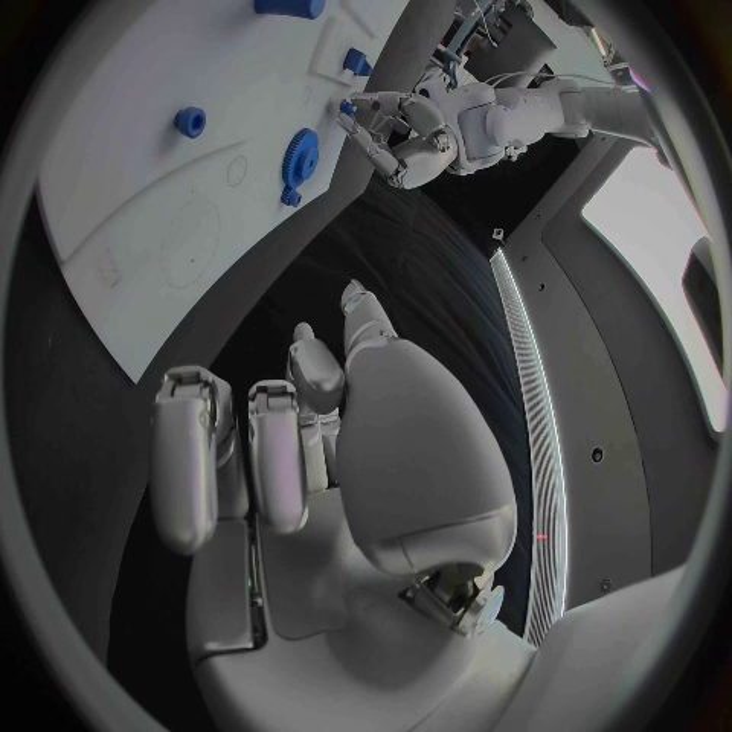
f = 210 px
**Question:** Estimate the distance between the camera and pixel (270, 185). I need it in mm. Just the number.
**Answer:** 173

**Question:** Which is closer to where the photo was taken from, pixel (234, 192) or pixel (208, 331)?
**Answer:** pixel (234, 192)

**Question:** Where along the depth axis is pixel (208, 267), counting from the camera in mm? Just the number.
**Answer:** 154

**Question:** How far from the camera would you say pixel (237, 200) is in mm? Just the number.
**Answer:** 144

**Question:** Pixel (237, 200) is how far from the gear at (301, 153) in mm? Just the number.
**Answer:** 81

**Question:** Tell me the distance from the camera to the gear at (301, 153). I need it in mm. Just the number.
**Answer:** 167

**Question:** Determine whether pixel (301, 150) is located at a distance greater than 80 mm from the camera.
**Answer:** Yes.

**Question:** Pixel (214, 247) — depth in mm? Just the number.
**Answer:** 149

